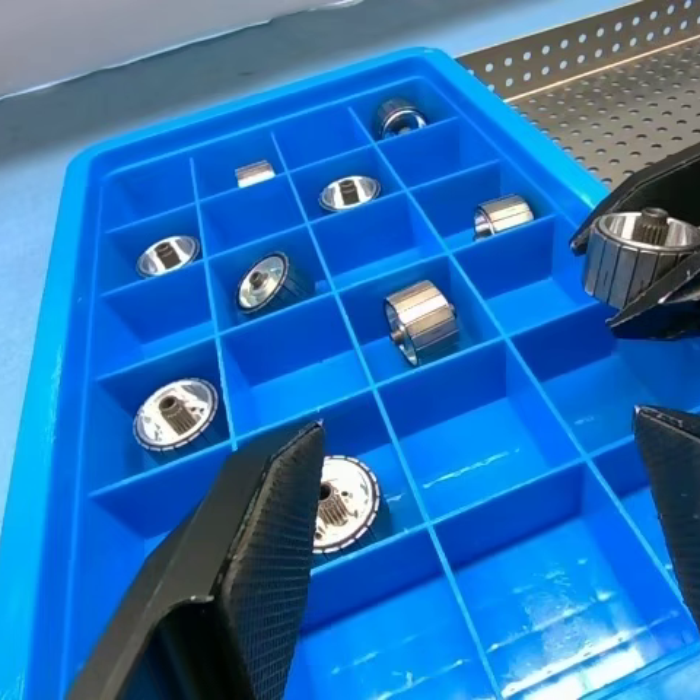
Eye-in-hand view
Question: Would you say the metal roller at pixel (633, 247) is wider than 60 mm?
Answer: No

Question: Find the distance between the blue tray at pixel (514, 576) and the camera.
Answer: It's roughly 0.19 m from the lens.

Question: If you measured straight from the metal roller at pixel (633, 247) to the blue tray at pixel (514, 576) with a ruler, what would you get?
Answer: About 0.11 m.

